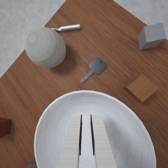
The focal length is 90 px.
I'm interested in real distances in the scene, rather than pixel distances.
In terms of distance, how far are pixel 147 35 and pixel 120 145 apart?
0.579ft

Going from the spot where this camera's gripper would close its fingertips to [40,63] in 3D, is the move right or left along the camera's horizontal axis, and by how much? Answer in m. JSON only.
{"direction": "left", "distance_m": 0.073}

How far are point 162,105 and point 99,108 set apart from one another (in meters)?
0.100

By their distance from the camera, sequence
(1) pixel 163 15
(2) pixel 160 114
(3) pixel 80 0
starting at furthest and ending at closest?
1. (1) pixel 163 15
2. (3) pixel 80 0
3. (2) pixel 160 114

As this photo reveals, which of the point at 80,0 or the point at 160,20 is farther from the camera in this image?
the point at 160,20

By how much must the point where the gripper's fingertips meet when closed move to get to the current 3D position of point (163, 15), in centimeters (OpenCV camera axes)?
(69.6, -65.0, 64.1)

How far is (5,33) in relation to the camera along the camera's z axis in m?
1.175

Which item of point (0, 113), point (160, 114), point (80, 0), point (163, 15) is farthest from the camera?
point (163, 15)

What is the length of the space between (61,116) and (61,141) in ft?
0.156

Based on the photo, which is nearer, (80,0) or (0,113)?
(80,0)

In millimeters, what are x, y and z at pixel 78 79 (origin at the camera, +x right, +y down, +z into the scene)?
(-11, -10, 175)

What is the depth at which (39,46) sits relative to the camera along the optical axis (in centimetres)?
12.4

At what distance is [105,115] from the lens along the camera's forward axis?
152 mm

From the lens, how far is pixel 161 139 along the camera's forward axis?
0.452ft

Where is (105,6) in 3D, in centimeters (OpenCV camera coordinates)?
(4.2, -15.2, 17.0)

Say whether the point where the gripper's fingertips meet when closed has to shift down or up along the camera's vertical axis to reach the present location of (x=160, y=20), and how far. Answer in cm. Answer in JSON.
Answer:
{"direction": "up", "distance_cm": 60.3}

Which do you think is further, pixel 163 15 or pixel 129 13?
pixel 163 15

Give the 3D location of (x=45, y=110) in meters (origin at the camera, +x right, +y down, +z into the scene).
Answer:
(-0.060, 0.041, 0.135)

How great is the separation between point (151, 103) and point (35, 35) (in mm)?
208

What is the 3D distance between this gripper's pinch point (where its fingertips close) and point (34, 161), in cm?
17.3

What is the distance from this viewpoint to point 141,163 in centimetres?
11.4

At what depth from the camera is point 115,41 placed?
16.2cm

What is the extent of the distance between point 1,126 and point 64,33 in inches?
9.46

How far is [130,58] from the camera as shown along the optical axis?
0.508ft

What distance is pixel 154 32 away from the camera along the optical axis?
0.127 metres

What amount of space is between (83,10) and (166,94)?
0.219 meters

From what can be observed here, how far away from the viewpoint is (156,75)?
0.144m
